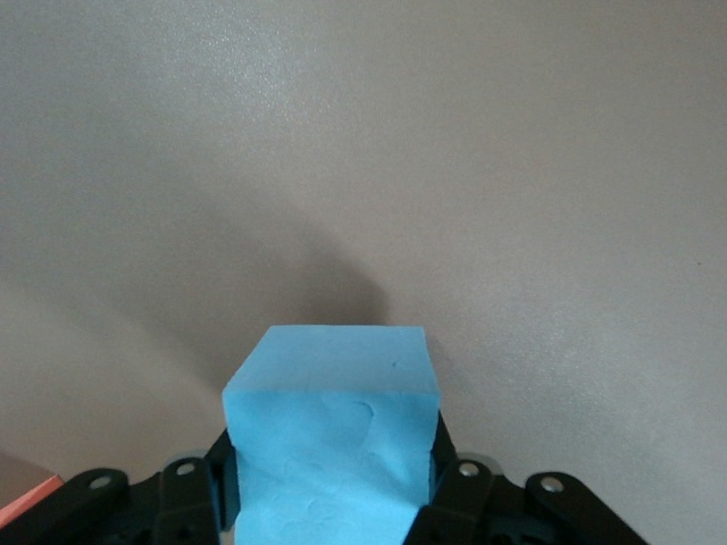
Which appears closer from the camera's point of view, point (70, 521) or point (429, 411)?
point (70, 521)

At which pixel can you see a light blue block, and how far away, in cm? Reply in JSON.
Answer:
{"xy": [329, 408], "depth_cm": 12.2}

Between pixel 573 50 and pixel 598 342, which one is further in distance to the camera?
pixel 598 342

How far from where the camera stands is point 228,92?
188 millimetres

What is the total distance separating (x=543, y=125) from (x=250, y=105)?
0.419 ft

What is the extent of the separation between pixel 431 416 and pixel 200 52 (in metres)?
0.172

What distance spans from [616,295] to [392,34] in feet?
0.508

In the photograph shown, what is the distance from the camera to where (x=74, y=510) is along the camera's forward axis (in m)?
0.096

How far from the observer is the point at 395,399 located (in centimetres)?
12.1

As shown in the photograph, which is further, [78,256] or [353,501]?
[78,256]

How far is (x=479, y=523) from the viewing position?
9.3 cm

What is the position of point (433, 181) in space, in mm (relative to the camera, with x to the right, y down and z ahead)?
(29, -43, 195)

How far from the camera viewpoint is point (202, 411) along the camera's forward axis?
8.27 inches

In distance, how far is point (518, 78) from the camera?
7.42 inches

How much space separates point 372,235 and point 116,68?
13.0cm

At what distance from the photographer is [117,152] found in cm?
19.1

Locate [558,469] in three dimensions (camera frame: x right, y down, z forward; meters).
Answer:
(0.095, 0.096, 0.218)

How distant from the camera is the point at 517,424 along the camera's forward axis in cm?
21.4
